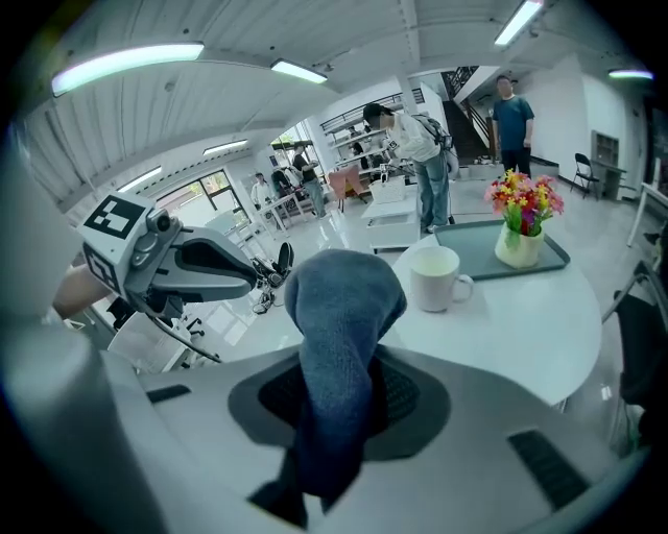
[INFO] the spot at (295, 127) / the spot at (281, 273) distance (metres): 5.0
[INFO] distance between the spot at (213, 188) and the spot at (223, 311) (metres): 4.4
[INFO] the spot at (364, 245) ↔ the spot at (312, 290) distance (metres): 1.8
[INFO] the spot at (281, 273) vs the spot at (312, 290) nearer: spot at (312, 290)
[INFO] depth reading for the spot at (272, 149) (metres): 4.5
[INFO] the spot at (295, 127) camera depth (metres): 4.0
